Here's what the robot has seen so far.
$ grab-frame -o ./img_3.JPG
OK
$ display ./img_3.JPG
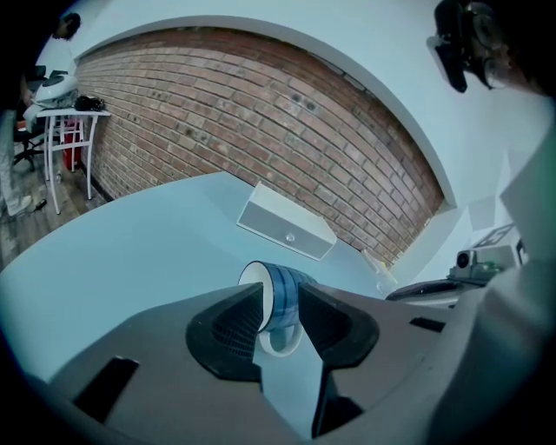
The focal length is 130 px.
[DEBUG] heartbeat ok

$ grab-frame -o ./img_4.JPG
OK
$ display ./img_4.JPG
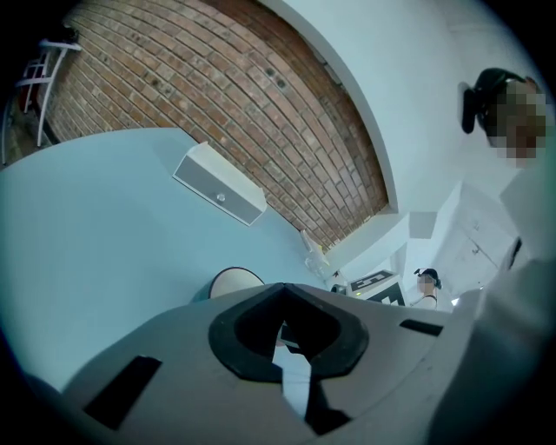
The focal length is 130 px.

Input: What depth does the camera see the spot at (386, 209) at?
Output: 34.0 inches
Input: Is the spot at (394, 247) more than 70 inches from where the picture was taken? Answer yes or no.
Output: No
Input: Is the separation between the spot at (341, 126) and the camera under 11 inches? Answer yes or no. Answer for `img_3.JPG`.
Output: No
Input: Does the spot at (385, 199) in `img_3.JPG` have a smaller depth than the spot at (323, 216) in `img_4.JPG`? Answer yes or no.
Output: Yes
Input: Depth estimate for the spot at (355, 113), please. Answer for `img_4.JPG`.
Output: 19.4 inches
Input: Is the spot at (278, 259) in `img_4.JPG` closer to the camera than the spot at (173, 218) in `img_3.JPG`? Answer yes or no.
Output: No
